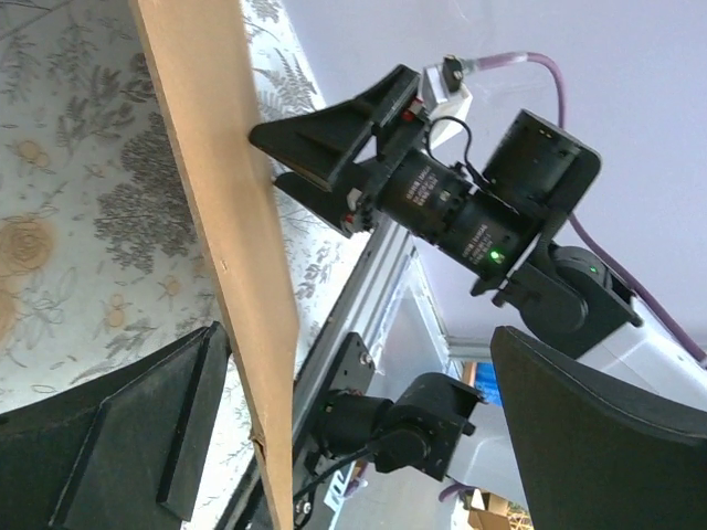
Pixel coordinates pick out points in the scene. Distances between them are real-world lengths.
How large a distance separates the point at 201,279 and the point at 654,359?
0.323 metres

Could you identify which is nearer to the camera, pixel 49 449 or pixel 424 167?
pixel 49 449

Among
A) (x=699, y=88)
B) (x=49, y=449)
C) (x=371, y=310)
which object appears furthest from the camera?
(x=371, y=310)

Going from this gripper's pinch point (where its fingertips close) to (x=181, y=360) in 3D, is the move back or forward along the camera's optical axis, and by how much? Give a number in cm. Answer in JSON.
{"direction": "back", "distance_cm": 3.7}

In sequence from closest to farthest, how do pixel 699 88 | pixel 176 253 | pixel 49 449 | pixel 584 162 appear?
1. pixel 49 449
2. pixel 584 162
3. pixel 176 253
4. pixel 699 88

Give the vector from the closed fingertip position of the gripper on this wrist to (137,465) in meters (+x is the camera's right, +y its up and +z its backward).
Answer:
(-0.043, -0.018, 0.058)

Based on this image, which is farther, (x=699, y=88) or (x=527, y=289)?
(x=699, y=88)

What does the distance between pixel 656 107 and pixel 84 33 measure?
1.667 feet

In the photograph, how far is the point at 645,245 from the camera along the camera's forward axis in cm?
58.4

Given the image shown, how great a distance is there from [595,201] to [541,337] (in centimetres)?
31.0

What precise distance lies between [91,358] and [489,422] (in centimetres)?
31.1

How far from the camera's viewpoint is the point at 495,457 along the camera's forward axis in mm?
388

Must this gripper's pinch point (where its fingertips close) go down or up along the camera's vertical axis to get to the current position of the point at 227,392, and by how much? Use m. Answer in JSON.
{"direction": "down", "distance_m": 0.081}

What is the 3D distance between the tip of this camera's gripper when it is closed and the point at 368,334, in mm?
433

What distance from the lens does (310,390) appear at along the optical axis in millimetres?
472

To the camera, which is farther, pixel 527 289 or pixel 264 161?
pixel 264 161

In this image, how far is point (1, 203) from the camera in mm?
248

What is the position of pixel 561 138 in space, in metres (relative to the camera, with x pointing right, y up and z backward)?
(0.137, 0.083, -0.309)

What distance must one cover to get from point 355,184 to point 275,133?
0.067 m

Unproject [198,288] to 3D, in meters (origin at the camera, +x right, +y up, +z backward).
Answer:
(-0.116, -0.018, -0.357)

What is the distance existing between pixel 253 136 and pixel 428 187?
130 mm

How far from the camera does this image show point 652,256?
0.590 m

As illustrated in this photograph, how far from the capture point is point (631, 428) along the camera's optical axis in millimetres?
70

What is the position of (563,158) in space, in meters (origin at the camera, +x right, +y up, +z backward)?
(0.140, 0.071, -0.312)

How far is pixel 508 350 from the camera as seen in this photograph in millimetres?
130

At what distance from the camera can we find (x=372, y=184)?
0.338 meters

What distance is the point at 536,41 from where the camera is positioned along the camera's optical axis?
475mm
